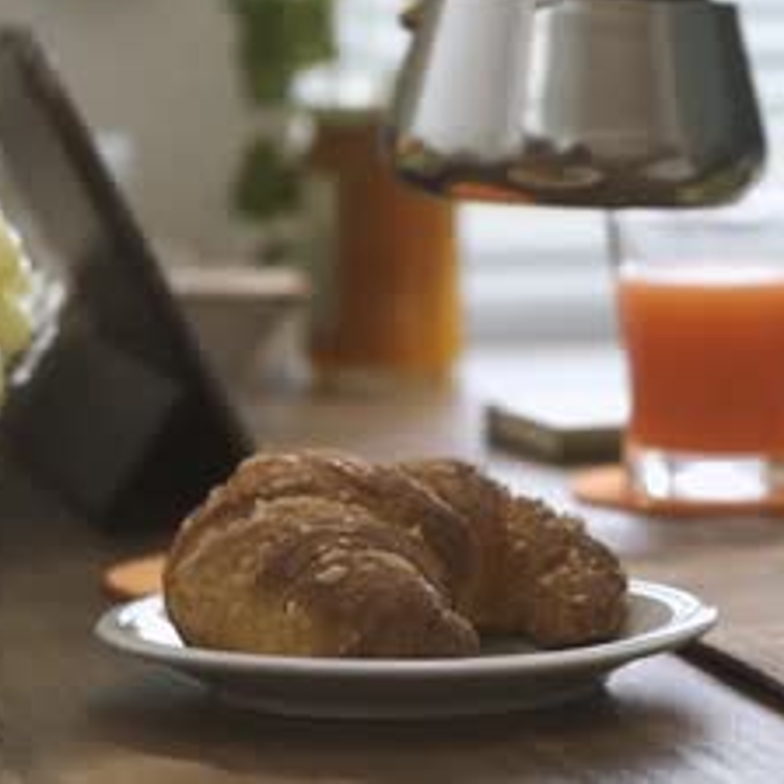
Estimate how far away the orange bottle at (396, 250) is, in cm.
202.6
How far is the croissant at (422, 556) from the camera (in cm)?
115.7
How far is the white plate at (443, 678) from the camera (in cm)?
113.6
